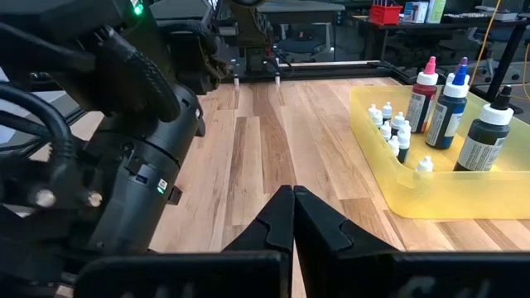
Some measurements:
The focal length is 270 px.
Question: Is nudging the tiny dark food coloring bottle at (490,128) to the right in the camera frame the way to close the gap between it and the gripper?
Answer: no

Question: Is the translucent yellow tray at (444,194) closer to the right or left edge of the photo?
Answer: right

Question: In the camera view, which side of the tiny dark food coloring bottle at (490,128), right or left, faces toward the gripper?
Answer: left

